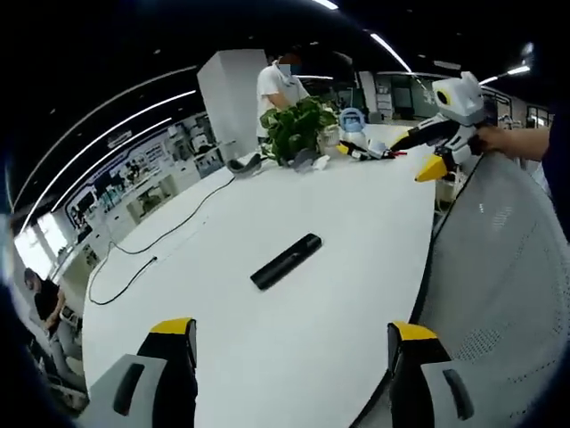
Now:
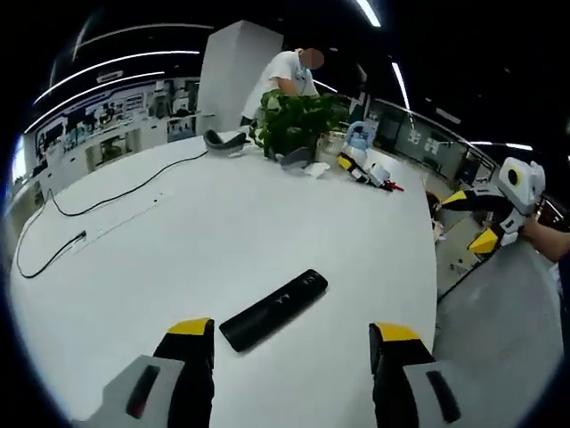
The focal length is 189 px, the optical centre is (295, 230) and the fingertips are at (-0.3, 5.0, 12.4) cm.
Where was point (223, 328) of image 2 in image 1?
[252, 277]
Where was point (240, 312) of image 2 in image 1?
[263, 267]
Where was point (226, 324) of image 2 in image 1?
[254, 274]
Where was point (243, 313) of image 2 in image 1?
[264, 268]
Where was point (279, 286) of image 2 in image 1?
[288, 248]
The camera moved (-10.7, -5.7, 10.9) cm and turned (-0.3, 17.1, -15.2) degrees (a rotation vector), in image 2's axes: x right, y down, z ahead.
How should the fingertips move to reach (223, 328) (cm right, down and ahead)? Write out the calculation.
Same point in image 1: (252, 277)
Lens distortion: too large to triangulate
Estimated depth ≈ 16.7 cm
Right of the camera ≈ -7.5 cm
Down from the camera ≈ 10.2 cm
From the fingertips = (right, down, depth) - fingertips = (-7.5, 10.2, 16.7) - (-0.3, 5.0, 12.4) = (-7.2, 5.2, 4.3) cm
Between the fingers? no
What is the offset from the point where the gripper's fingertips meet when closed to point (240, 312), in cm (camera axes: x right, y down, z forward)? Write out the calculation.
Same point in image 1: (263, 267)
Lens distortion: too large to triangulate
Estimated depth ≈ 19.0 cm
Right of the camera ≈ -6.1 cm
Down from the camera ≈ 9.2 cm
From the fingertips = (right, down, depth) - fingertips = (-6.1, 9.2, 19.0) - (-0.3, 5.0, 12.4) = (-5.8, 4.2, 6.6) cm
Between the fingers? no
